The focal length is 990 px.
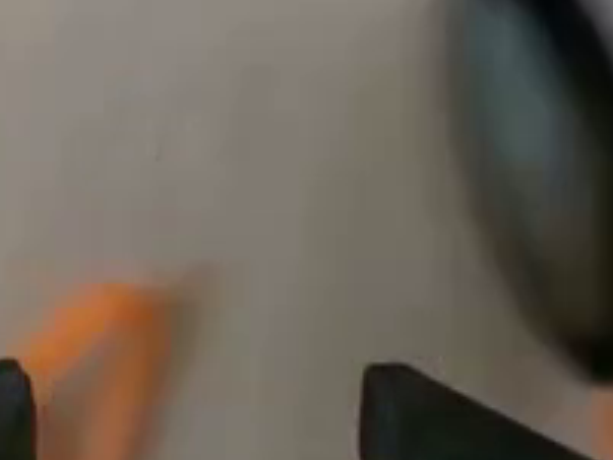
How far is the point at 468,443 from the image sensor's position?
0.289ft

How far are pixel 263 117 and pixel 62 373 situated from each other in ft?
0.156

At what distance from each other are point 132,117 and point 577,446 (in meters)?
0.078

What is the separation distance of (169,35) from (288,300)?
41 mm

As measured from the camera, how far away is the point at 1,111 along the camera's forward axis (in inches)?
5.53

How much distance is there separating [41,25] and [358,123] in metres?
0.047

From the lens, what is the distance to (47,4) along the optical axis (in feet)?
0.454

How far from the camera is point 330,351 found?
14.5cm

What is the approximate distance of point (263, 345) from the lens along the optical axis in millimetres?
145

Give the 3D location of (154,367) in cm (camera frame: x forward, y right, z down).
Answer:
(14.5, -2.3, 2.0)

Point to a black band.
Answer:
[553, 144]

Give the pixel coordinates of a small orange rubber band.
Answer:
(89, 406)

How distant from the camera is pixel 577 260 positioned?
0.428 ft

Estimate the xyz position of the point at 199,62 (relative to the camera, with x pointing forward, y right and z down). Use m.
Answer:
(0.140, -0.016, -0.024)

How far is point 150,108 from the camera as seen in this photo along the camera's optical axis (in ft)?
0.461

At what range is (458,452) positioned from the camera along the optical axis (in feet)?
0.283
